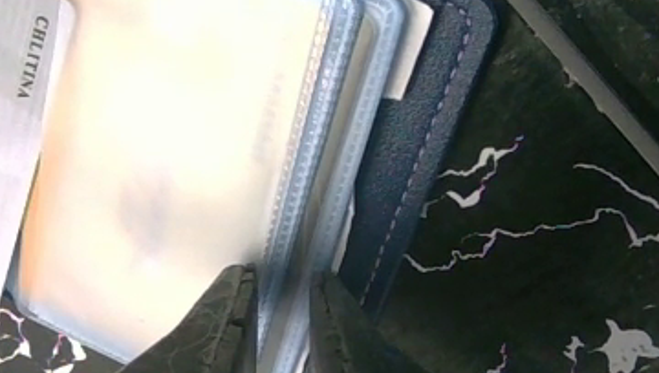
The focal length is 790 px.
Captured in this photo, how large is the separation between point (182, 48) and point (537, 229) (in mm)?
68

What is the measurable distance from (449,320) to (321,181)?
36 millimetres

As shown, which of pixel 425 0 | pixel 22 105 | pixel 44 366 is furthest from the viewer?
pixel 44 366

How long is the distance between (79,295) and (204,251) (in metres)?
0.036

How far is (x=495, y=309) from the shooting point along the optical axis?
14.4 cm

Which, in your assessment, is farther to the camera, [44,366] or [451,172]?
[44,366]

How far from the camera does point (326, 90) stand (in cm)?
13.0

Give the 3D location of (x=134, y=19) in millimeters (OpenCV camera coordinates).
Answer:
(-34, -29, 136)

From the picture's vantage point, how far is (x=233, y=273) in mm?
138

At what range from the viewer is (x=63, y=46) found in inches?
5.63

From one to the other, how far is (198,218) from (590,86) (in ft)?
0.237

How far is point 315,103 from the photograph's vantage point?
0.132 m

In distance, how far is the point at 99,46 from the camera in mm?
141

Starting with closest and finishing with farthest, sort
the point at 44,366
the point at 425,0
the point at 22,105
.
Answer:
the point at 425,0, the point at 22,105, the point at 44,366

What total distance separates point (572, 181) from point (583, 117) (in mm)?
11

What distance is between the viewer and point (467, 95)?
132mm

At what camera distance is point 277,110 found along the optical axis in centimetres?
13.4

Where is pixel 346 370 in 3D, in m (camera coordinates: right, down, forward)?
(0.002, 0.022, 0.094)

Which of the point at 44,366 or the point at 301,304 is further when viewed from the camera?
the point at 44,366

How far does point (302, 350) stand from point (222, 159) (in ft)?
0.146

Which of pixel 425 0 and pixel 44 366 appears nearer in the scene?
pixel 425 0

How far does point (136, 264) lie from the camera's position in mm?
158

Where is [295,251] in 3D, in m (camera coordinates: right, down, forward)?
(-0.006, 0.012, 0.146)
